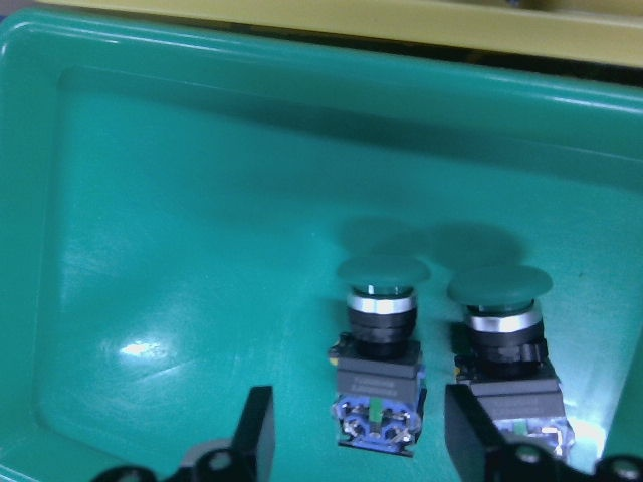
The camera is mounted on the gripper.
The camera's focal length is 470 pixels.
Question: How far away does pixel x=514, y=356 sit from the point where this was shot?
[1] 4.6 cm [2] 2.3 cm [3] 17.5 cm [4] 8.9 cm
Answer: 3

Question: Is pixel x=101, y=391 more remote from the camera than pixel x=390, y=192?
[1] Yes [2] No
Answer: 1

Question: Pixel x=242, y=117 from pixel x=101, y=391, distance?
[1] 2.1 cm [2] 8.6 cm [3] 4.3 cm [4] 17.2 cm
Answer: 4

